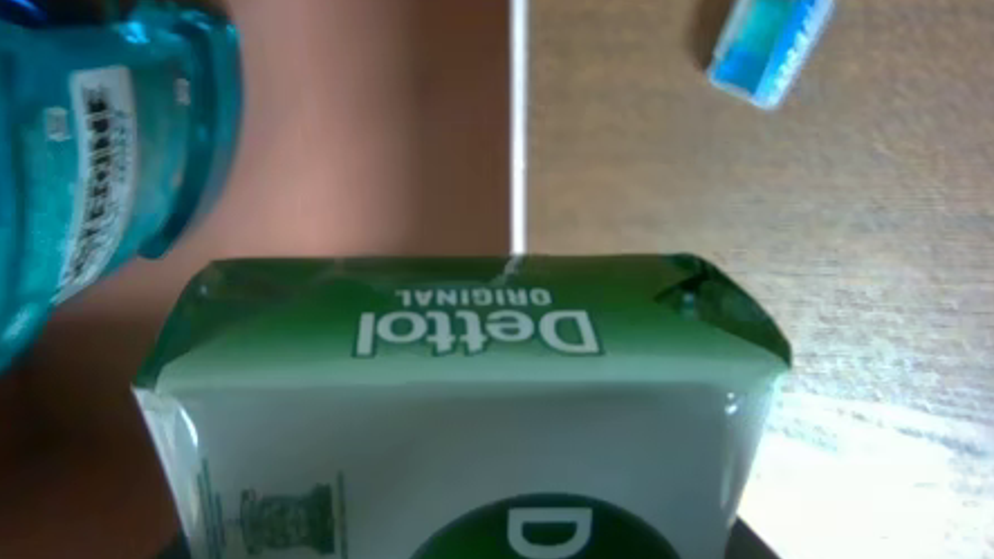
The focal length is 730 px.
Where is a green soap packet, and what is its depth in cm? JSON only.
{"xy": [454, 429], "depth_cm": 6.1}
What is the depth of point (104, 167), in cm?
16.1
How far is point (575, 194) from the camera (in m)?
0.247
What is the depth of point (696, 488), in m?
0.064
